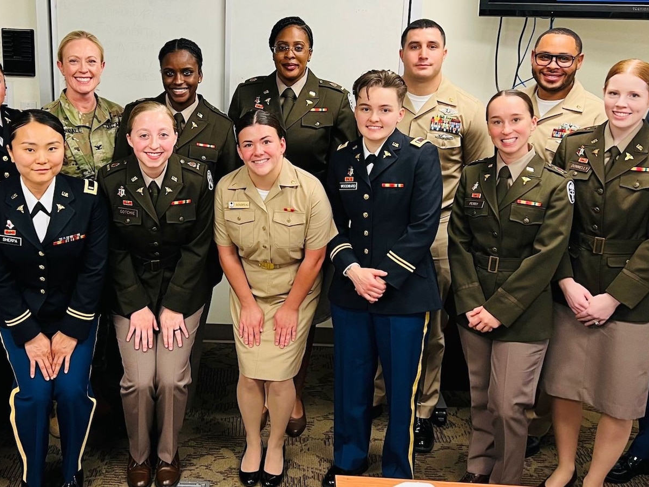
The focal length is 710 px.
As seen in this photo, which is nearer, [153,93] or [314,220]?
[314,220]

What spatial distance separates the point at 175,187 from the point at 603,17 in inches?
91.7

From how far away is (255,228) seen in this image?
105 inches

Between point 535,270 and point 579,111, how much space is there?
868 millimetres

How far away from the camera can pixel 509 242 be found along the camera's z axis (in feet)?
8.31

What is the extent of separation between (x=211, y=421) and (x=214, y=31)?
203 centimetres

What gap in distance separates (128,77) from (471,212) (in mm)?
2164

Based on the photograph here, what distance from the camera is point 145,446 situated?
276 centimetres

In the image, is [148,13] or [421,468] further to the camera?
[148,13]

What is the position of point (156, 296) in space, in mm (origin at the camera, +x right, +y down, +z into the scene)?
(-657, 208, 2744)

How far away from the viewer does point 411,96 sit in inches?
122

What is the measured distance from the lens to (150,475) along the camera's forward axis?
9.10ft

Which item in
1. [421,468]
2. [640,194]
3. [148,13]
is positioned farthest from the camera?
[148,13]

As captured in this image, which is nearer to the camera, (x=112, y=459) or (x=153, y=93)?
(x=112, y=459)

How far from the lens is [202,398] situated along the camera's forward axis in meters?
3.48

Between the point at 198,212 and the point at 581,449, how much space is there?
1.97m

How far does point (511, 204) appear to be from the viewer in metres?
2.49

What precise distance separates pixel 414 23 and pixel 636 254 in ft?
4.19

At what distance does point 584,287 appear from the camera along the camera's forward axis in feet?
8.52

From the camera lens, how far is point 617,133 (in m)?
2.55

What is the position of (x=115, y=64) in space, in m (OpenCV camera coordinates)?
(-1.13, -0.97, 3.78)

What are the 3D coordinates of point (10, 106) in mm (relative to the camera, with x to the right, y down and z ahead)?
(-1732, -757, 3806)

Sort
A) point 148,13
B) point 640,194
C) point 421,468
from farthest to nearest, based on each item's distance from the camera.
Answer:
point 148,13 > point 421,468 > point 640,194
